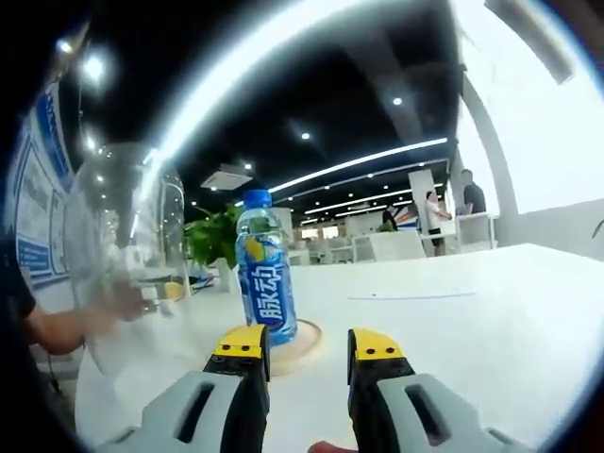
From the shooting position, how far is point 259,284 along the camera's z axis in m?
0.228

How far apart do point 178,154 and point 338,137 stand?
2.885m

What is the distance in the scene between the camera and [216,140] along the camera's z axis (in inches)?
108.74

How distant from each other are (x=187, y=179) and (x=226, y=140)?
1589 mm

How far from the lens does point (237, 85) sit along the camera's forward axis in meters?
1.842

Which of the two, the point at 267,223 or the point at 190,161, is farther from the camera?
the point at 190,161

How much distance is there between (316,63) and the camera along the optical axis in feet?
5.652

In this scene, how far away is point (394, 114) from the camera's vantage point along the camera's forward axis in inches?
105.65

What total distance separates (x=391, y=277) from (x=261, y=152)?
342.7 centimetres

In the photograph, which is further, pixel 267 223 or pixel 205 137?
pixel 205 137

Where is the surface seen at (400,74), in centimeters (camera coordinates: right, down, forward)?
(120.2, -211.7, 183.6)

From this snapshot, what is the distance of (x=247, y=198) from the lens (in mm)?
253

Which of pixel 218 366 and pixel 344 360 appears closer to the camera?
pixel 218 366

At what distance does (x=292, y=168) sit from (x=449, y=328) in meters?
4.229

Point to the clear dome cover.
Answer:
(123, 245)

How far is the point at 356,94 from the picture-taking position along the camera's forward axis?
7.511ft

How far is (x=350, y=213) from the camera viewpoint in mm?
5457

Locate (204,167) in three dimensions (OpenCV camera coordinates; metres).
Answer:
(-2.105, -1.285, 3.407)
